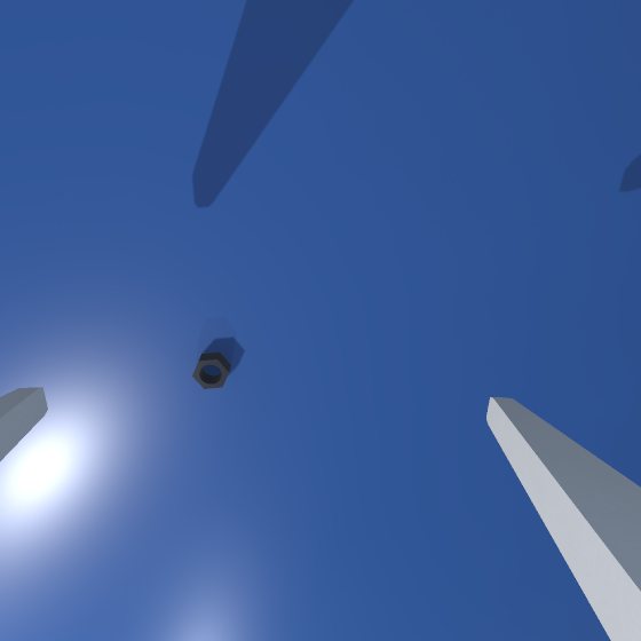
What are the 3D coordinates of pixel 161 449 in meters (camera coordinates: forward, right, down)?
(0.146, -0.053, 0.043)

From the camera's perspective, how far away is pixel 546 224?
0.12m

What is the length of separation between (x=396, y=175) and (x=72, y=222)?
0.09 m

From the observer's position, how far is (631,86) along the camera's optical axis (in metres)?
0.11

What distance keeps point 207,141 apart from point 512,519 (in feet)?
0.55

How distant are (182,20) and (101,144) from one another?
36 millimetres

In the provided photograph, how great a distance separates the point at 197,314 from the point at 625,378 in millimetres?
141

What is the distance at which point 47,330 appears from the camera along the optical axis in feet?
0.42

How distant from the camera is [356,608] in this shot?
182 mm

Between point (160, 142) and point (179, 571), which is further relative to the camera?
point (179, 571)

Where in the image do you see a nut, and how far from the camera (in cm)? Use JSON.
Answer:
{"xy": [208, 379], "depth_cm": 13.5}

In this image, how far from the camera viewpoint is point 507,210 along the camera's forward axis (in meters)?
0.12

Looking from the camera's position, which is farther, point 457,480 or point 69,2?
point 457,480

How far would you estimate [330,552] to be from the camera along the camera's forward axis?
169 millimetres

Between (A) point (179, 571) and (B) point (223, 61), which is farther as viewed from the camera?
(A) point (179, 571)

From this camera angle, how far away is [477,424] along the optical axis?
15.0cm

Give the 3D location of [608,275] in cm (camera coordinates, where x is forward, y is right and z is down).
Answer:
(13.2, 8.7, -1.4)

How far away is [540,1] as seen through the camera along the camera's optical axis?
10.4cm
